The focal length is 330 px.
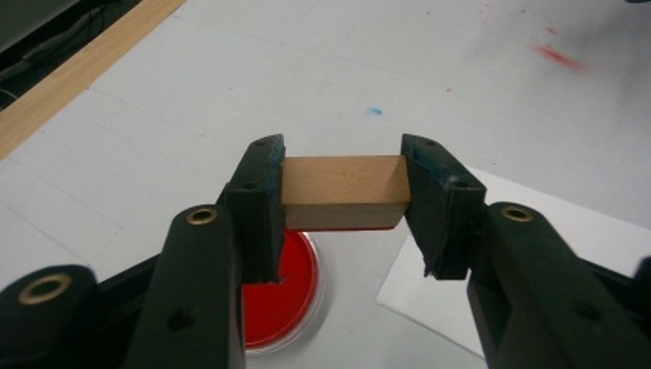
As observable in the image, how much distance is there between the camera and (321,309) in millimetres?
188

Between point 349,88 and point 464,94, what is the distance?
8.9 centimetres

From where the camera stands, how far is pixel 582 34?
270 millimetres

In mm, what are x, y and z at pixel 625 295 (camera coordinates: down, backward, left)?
(20, -61, -55)

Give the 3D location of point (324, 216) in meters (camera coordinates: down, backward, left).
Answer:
(0.008, -0.087, 0.000)

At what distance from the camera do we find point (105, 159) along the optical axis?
10.62 inches

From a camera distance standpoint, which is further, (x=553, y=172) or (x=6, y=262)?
(x=6, y=262)

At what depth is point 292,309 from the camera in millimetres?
176

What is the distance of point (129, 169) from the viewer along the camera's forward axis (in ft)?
0.85

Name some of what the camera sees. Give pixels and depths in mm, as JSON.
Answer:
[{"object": "wooden block", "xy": [344, 189], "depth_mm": 83}]

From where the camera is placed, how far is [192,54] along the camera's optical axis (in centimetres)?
32.6

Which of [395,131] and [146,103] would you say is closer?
[395,131]

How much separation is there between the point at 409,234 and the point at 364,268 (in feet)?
0.11

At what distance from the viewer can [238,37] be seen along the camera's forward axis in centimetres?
33.0

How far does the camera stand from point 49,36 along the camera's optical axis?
4.560ft

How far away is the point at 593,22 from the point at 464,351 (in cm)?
28.8

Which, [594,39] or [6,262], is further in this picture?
[594,39]

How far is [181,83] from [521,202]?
0.954ft
